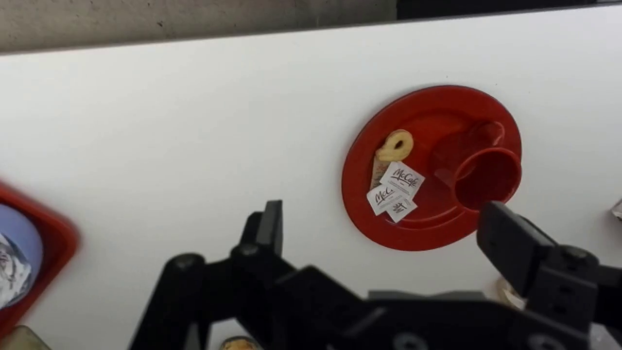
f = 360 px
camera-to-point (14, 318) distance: 21.2 inches
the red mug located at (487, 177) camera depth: 19.7 inches
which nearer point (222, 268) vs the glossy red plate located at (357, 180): point (222, 268)
